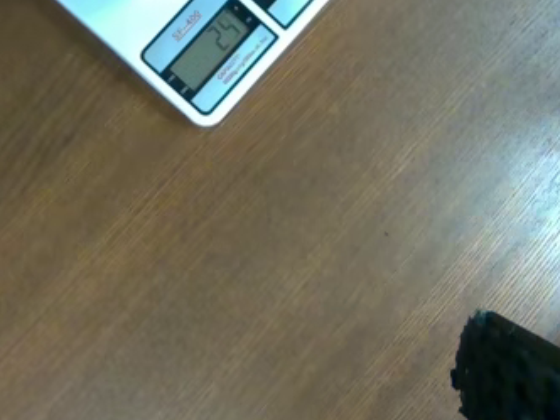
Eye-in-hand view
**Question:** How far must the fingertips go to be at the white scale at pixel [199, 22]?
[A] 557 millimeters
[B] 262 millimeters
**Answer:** B

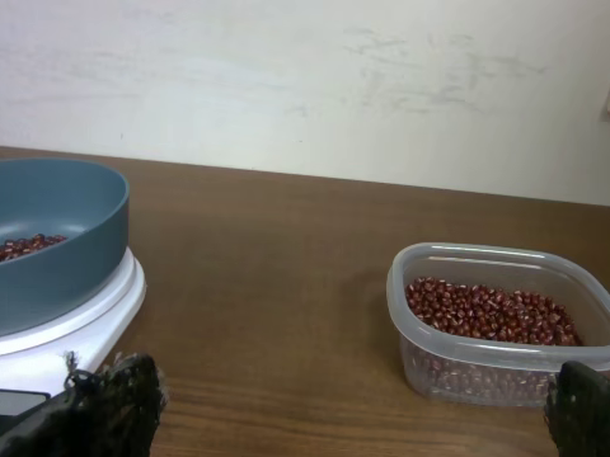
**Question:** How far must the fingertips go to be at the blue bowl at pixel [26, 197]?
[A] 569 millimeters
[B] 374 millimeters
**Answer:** B

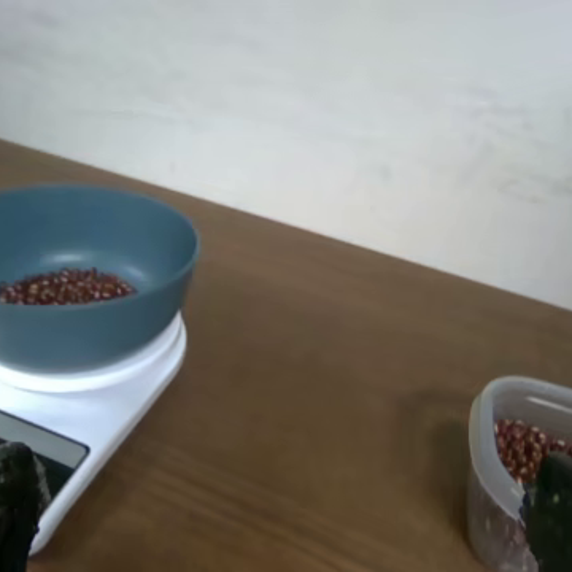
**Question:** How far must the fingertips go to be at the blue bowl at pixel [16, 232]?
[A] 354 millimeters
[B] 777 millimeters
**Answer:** A

